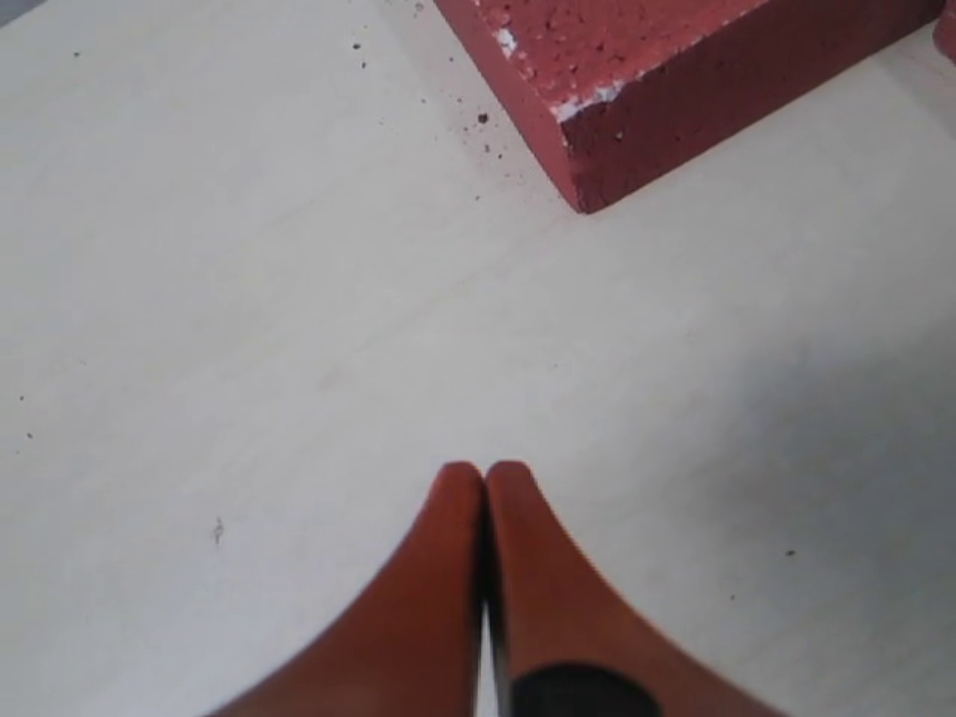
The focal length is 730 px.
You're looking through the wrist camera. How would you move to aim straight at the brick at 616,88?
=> right by 3.1 centimetres and up by 6.3 centimetres
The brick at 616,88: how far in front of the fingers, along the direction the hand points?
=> 7.8 centimetres
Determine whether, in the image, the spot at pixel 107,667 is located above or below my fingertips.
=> below
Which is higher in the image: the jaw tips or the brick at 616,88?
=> the brick at 616,88
